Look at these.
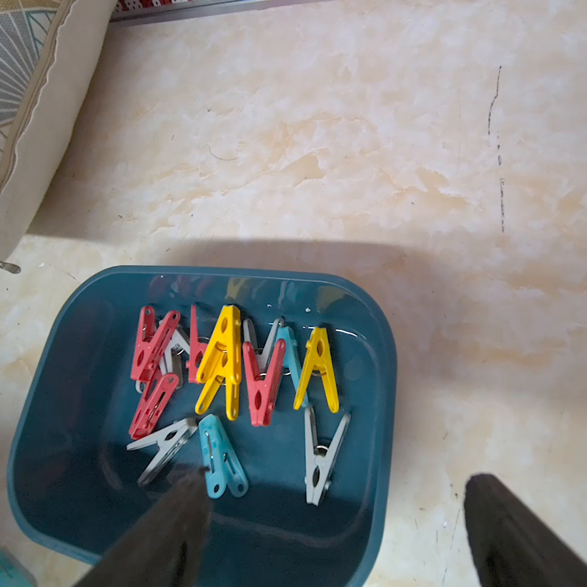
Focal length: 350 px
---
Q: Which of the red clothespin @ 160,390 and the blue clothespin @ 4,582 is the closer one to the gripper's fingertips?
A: the red clothespin
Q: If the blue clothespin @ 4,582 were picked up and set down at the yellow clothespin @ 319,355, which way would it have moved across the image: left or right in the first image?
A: right
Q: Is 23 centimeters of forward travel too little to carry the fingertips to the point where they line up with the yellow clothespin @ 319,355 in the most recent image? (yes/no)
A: no
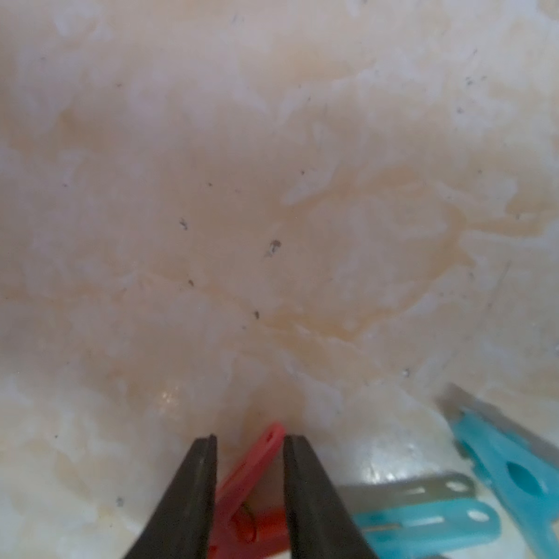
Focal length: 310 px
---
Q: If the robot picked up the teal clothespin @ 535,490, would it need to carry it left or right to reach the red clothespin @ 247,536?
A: left
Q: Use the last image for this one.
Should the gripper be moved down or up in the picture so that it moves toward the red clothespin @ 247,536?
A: down
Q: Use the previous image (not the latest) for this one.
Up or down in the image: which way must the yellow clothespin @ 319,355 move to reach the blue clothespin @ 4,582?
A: down
